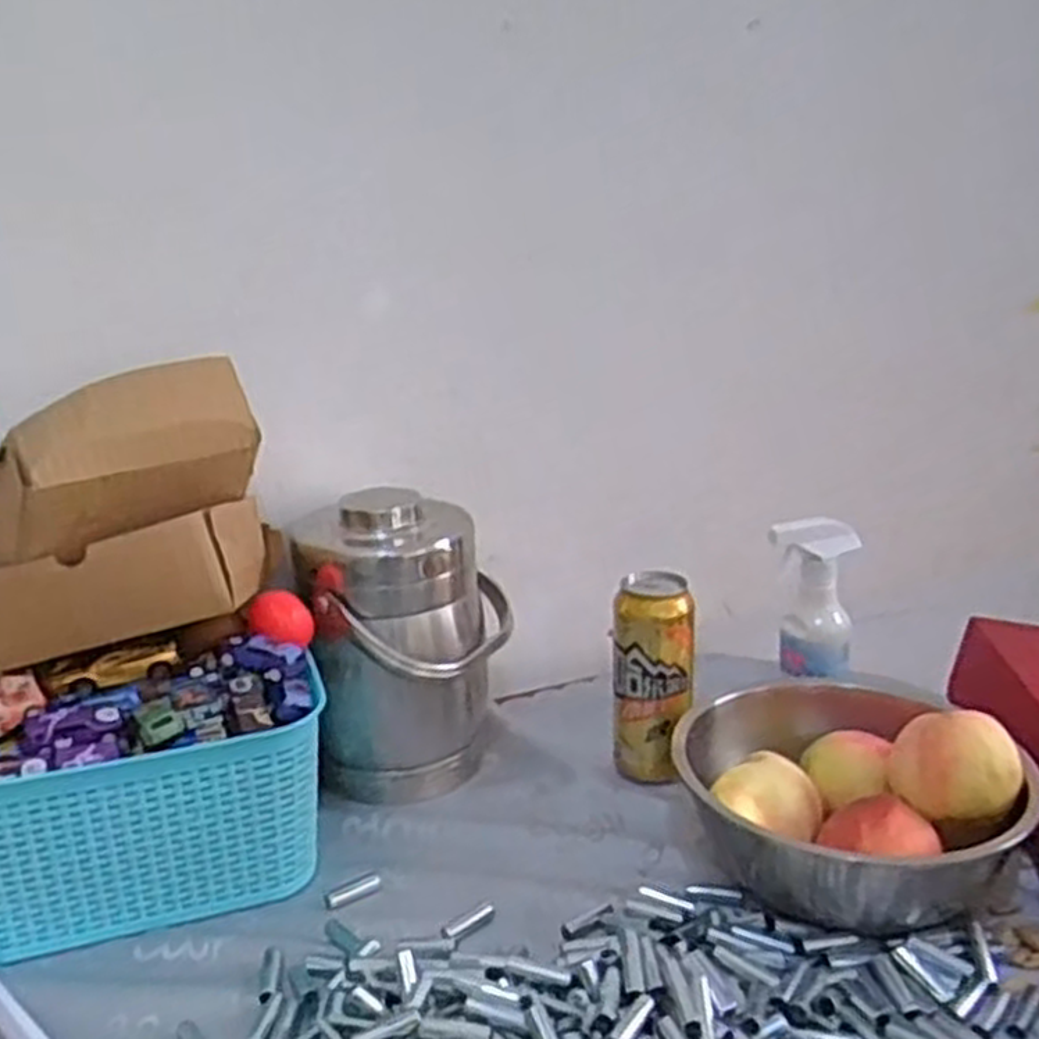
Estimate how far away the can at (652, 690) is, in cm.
85.3
